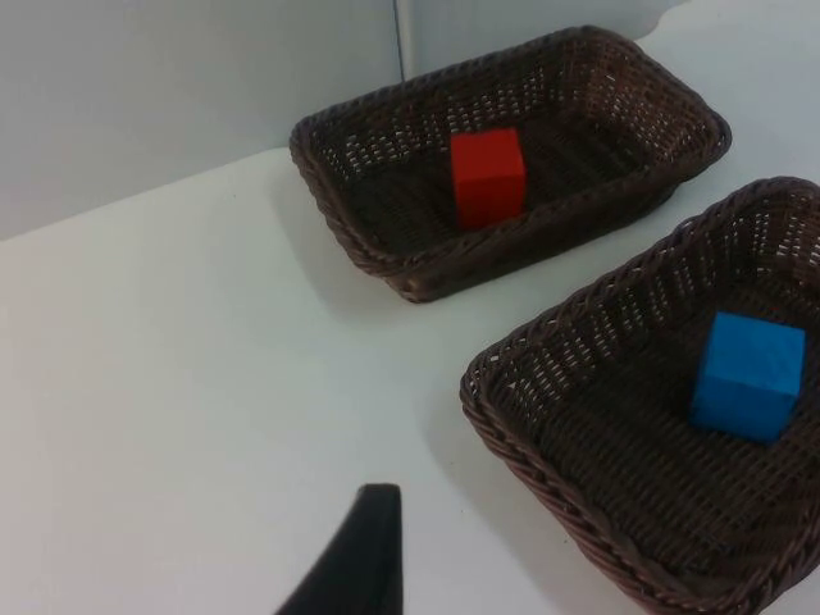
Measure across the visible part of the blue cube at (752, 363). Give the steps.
True span ≈ 6.9 cm
Edge pixels: (737, 436), (762, 321)
Span in pixels = √((762 − 737)² + (436 − 321)²) = 118 px
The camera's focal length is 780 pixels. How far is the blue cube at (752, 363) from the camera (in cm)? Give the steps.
Depth = focal length × true span ÷ span in pixels = 780 × 6.9 ÷ 118 = 45.6 cm
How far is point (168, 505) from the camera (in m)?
0.489
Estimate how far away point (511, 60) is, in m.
0.646
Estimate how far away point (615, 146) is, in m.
0.645
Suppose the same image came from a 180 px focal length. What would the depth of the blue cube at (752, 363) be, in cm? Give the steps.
Depth = focal length × true span ÷ span in pixels = 180 × 6.9 ÷ 118 = 10.5 cm
